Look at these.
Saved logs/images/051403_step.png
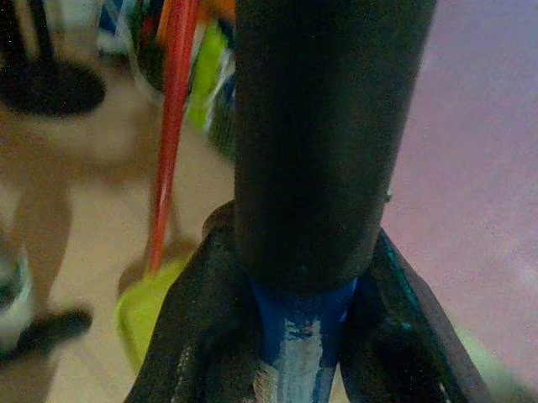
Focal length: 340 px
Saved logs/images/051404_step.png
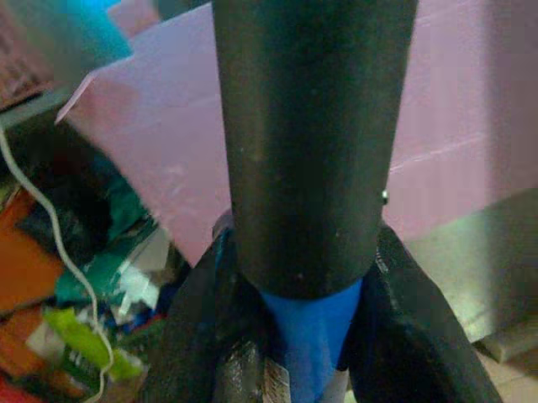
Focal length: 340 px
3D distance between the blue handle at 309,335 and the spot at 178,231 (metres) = 0.387
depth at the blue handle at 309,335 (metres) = 0.062
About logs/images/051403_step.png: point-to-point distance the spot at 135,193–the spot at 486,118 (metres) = 0.823
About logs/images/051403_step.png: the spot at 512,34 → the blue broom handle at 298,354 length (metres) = 0.371
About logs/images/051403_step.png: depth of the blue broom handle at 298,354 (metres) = 0.066
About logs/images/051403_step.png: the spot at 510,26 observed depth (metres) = 0.305
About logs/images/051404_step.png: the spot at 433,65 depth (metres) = 0.359
